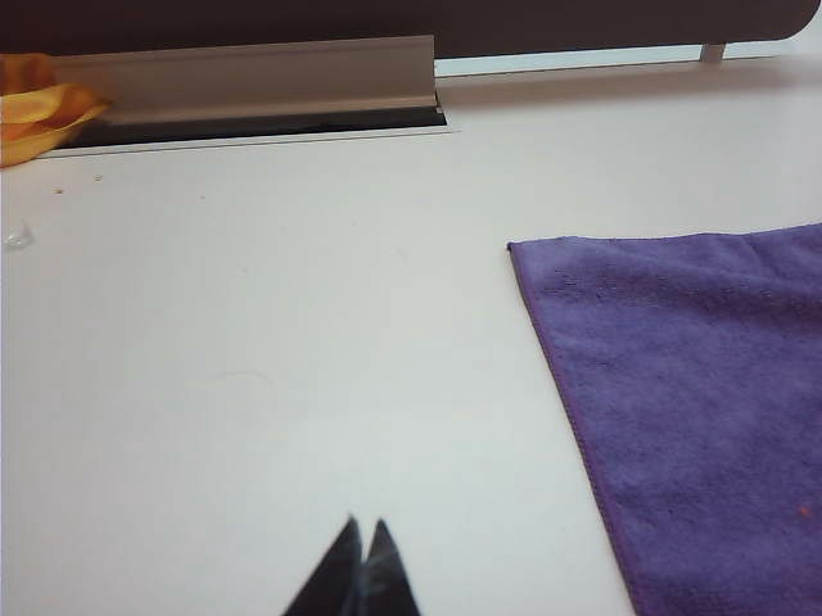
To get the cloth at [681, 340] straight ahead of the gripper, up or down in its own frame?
down
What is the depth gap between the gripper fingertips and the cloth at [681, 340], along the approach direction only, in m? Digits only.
0.175
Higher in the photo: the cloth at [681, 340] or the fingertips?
the cloth at [681, 340]
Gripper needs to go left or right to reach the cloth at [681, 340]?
right
